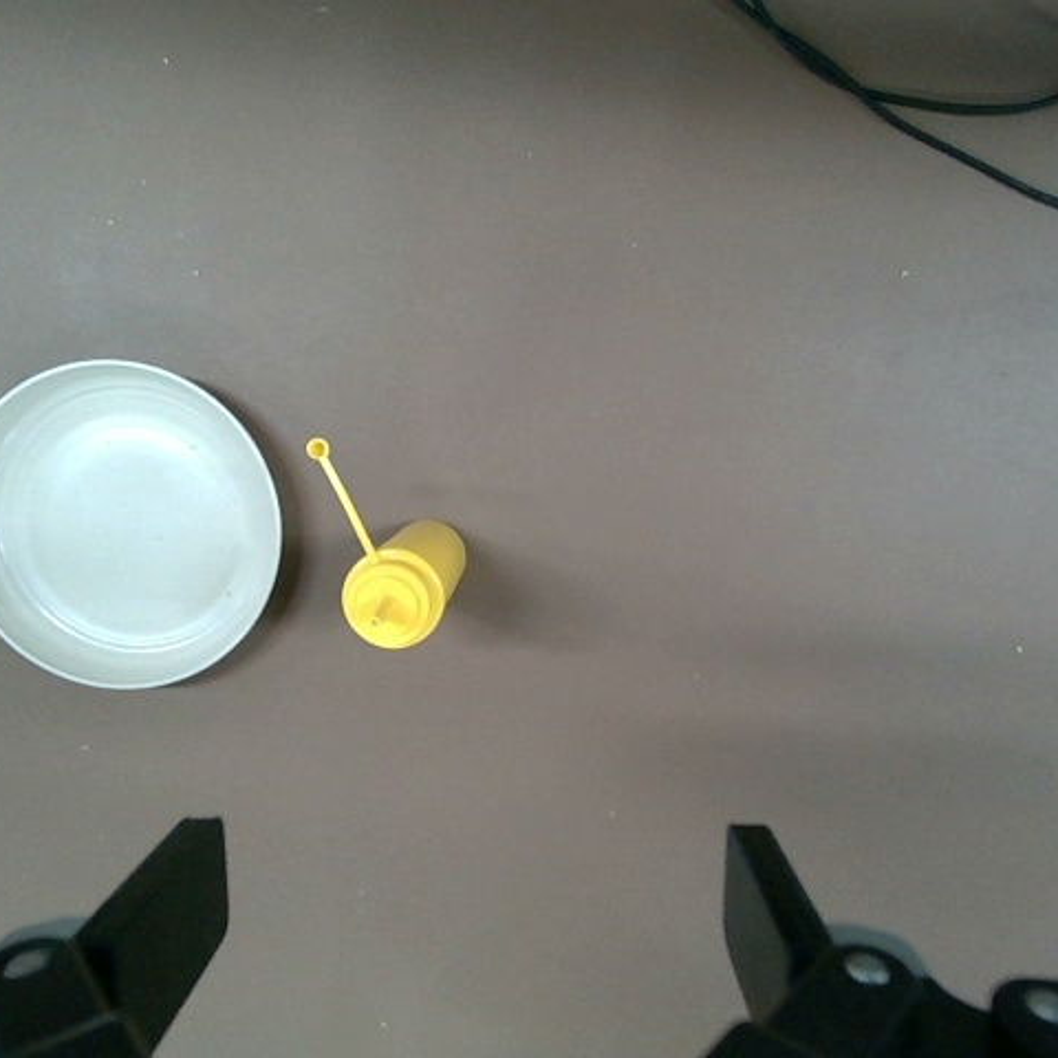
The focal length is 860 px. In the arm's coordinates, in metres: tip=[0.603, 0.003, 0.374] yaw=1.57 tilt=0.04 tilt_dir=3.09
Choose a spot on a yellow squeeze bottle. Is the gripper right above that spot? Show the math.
Yellow squeeze bottle: at (397, 589)
Spot straight below the gripper: (515, 579)
Gap right in the image ≈ -0.051 m
Gap up in the image ≈ 0.016 m
Image right, in the arm's axes = (cos(yaw), sin(yaw)) = (cos(1.57), sin(1.57)) = (0.001, 1.000)
Image up, in the arm's axes = (-sin(yaw), cos(yaw)) = (-1.000, 0.001)
Move = gap right · image right + gap up · image up = -0.051 · (0.001, 1.000) + 0.016 · (-1.000, 0.001) = (-0.016, -0.051) m
Target = tip + move = (0.603, 0.003) + (-0.016, -0.051) = (0.587, -0.048) m
Length of the move = √((-0.016)² + (-0.051)²) = 0.053 m
Lined up (within 0.02 m)? 0.053 ≥ 0.02, so no
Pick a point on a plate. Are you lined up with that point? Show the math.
Plate: at (115, 501)
Spot straight below the gripper: (515, 579)
Gap right in the image ≈ -0.245 m
Gap up in the image ≈ 0.053 m
Image right, in the arm's axes = (cos(yaw), sin(yaw)) = (cos(1.57), sin(1.57)) = (0.001, 1.000)
Image up, in the arm's axes = (-sin(yaw), cos(yaw)) = (-1.000, 0.001)
Move = gap right · image right + gap up · image up = -0.245 · (0.001, 1.000) + 0.053 · (-1.000, 0.001) = (-0.053, -0.245) m
Target = tip + move = (0.603, 0.003) + (-0.053, -0.245) = (0.550, -0.242) m
Length of the move = √((-0.053)² + (-0.245)²) = 0.251 m
Lined up (within 0.02 m)? 0.251 ≥ 0.02, so no
